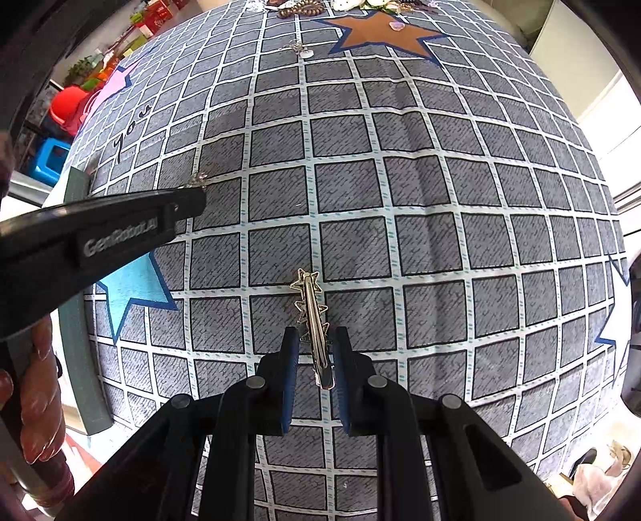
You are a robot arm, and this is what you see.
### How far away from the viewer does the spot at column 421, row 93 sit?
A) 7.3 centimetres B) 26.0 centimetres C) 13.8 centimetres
C) 13.8 centimetres

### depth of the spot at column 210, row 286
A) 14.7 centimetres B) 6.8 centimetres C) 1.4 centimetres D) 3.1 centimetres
A) 14.7 centimetres

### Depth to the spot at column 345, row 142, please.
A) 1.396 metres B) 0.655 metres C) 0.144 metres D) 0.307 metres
C) 0.144 metres

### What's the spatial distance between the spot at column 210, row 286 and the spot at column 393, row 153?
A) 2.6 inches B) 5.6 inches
B) 5.6 inches

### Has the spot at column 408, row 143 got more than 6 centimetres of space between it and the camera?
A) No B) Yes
B) Yes

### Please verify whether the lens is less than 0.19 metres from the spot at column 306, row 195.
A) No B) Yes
B) Yes

